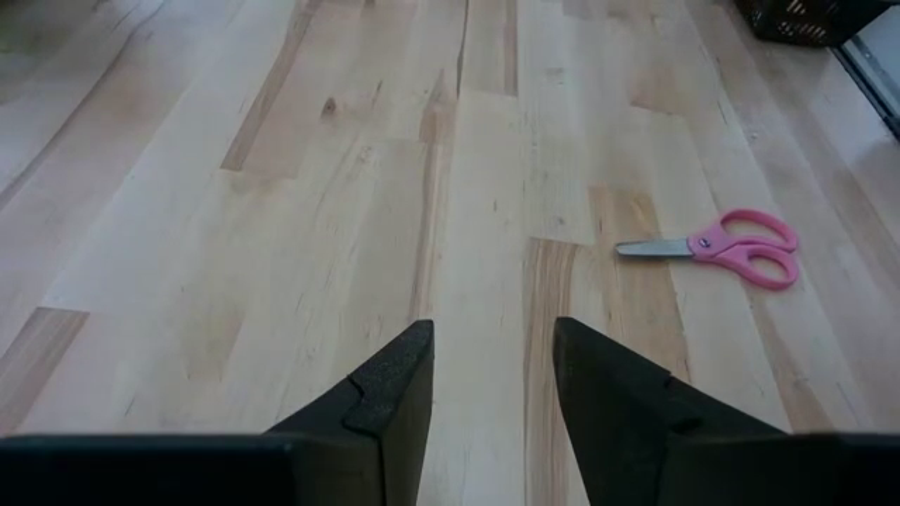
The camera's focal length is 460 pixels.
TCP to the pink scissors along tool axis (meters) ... 0.15
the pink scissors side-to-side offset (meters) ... right 0.14
